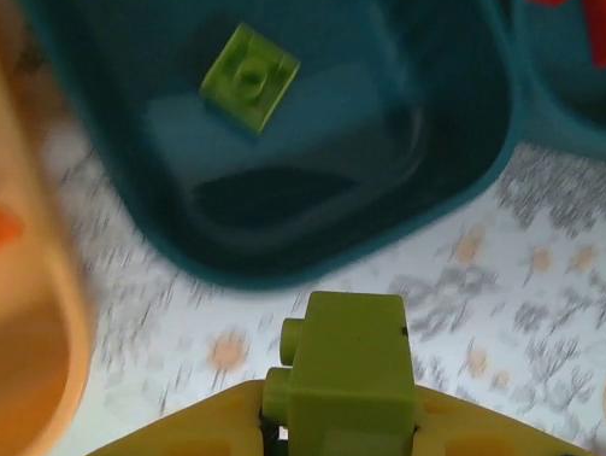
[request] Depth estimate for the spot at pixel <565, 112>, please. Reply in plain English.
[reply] From the lens, the spot at pixel <565, 112> is about 7.6 inches away.
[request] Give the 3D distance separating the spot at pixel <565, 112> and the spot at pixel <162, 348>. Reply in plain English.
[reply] The distance from the spot at pixel <565, 112> to the spot at pixel <162, 348> is 8.2 inches.
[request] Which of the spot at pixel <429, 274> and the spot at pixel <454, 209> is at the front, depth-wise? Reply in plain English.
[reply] Of the spot at pixel <454, 209> and the spot at pixel <429, 274>, the one nearer the lens is the spot at pixel <454, 209>.
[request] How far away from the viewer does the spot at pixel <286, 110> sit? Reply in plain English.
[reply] The spot at pixel <286, 110> sits 9.2 inches from the camera.
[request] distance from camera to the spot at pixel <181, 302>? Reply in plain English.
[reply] The camera is separated from the spot at pixel <181, 302> by 8.9 inches.
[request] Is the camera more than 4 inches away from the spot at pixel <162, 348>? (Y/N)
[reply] Y
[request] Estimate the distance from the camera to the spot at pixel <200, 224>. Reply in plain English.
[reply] In this image, the depth of the spot at pixel <200, 224> is roughly 8.8 inches.
